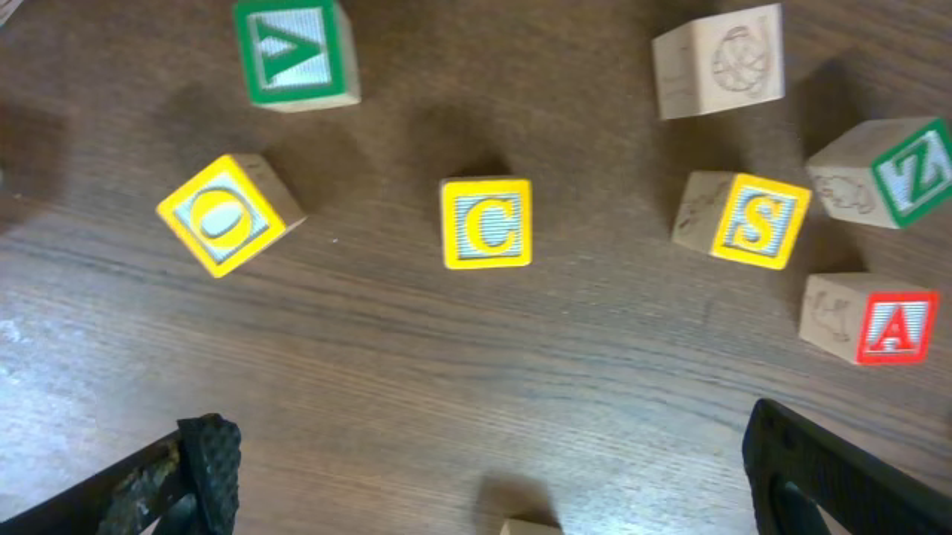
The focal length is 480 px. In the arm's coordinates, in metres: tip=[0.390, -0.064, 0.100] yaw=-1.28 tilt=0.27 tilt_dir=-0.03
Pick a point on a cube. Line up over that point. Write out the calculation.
Cube: pixel (891, 326)
Going straight down, the gripper lands at: (452, 296)
Error right in the image ≈ 0.172 m
Error up in the image ≈ -0.007 m
Image right, in the arm's axes = (cos(yaw), sin(yaw)) = (cos(-1.28), sin(-1.28)) = (0.287, -0.958)
Image up, in the arm's axes = (-sin(yaw), cos(yaw)) = (0.958, 0.287)
Move = error right × image right + error up × image up = 0.172 × (0.287, -0.958) + (-0.007) × (0.958, 0.287) = (0.043, -0.167) m
Target = tip + move = (0.390, -0.064) + (0.043, -0.167) = (0.433, -0.231) m
Length of the move = √(0.043² + (-0.167)²) = 0.172 m
Lined up already (within 0.02 m)? 0.172 ≥ 0.02, so no
